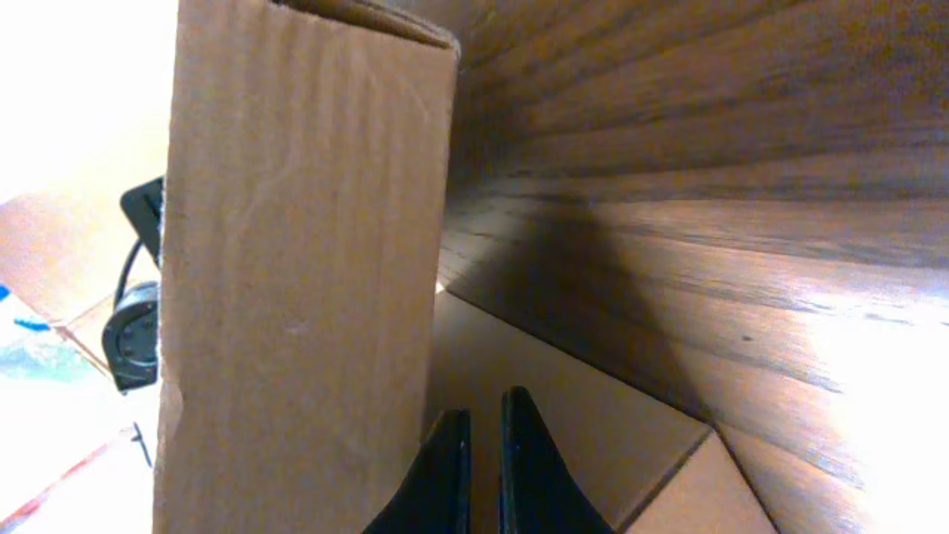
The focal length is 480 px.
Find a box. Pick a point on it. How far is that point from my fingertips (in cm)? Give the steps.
Where the fingertips would meet: at (469, 441), depth ~ 9.5 cm
Box: at (315, 80), depth ~ 6.5 cm
Forward = object depth - fingertip depth = 6.5 - 9.5 = -3.0 cm
Right of the fingertips ~ -2.1 cm
Down from the fingertips ~ -6.0 cm
Straight-line distance = sqrt(forward**2 + right**2 + down**2) = sqrt((-3.0)**2 + (-2.1)**2 + (-6.0)**2) = 7.0 cm
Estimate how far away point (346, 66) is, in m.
0.07
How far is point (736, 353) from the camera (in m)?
0.08
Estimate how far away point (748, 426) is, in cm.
9.2
